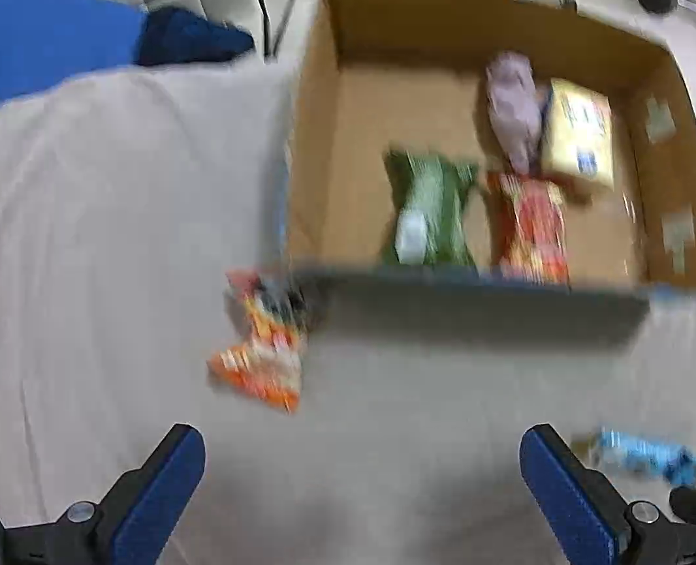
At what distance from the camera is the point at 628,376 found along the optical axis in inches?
11.93

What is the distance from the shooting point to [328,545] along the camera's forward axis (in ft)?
0.949

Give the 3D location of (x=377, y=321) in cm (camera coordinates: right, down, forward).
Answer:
(2.4, 3.2, 32.9)

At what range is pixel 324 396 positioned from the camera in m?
0.319

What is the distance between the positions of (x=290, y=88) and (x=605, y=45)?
32.1cm

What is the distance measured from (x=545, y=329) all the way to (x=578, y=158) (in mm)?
154

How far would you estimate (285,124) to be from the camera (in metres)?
0.371

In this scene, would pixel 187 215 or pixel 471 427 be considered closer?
pixel 471 427

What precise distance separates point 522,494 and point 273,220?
32.9 centimetres

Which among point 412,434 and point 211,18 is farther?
point 211,18

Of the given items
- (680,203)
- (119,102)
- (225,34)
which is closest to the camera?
(680,203)

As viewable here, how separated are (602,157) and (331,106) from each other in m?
0.250

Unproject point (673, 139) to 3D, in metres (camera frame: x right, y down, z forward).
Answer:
(0.303, -0.142, 0.267)

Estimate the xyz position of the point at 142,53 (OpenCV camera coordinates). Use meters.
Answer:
(-0.453, -0.512, 0.693)

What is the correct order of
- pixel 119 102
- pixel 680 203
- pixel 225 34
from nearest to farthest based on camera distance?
pixel 680 203 < pixel 119 102 < pixel 225 34

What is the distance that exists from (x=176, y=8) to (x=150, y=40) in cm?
10.9

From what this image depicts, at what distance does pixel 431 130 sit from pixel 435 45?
92 mm

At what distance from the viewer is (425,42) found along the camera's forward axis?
33.6 cm

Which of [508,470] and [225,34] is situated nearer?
[508,470]

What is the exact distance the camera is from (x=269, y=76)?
38.4cm

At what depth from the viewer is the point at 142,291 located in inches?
13.60

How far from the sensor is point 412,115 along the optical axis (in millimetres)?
358

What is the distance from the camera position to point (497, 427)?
0.304 m
